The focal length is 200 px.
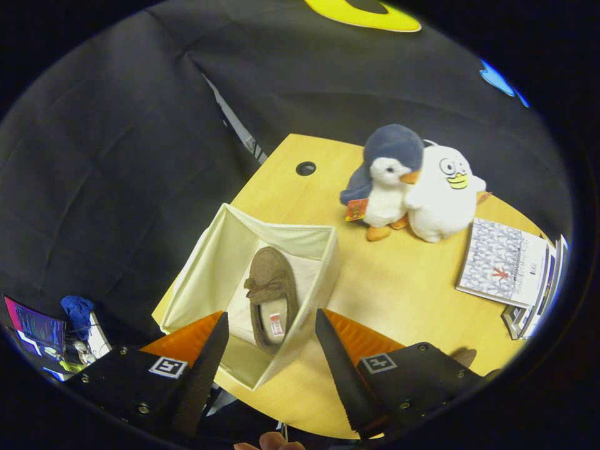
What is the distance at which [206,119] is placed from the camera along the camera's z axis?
65.8 centimetres

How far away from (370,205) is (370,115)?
36.2cm

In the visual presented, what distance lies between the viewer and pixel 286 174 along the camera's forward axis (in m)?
0.573

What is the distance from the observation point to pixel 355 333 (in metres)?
0.104

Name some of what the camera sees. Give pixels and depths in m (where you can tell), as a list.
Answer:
- wooden table (402, 281): 0.341 m
- open cream fabric storage box (215, 275): 0.331 m
- small bow (264, 287)
- white bird (444, 194): 0.266 m
- blue-grey penguin (387, 181): 0.278 m

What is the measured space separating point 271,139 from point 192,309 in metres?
0.793

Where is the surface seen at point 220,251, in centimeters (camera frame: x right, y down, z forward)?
(-13.8, 5.3, 33.6)

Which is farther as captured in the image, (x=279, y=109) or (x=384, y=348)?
(x=279, y=109)

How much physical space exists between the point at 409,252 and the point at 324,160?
1.195 feet

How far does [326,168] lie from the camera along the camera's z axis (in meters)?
0.542

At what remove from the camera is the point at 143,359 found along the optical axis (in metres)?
0.050

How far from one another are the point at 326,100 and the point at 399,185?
425 millimetres

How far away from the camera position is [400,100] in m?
0.389

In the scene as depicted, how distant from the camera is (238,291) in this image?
401mm

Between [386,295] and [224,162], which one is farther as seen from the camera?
[224,162]

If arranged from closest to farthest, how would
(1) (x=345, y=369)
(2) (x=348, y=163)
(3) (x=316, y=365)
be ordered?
(1) (x=345, y=369), (3) (x=316, y=365), (2) (x=348, y=163)

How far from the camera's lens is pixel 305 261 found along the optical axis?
1.329 ft

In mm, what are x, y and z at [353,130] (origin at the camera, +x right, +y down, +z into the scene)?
(174, -333, 558)
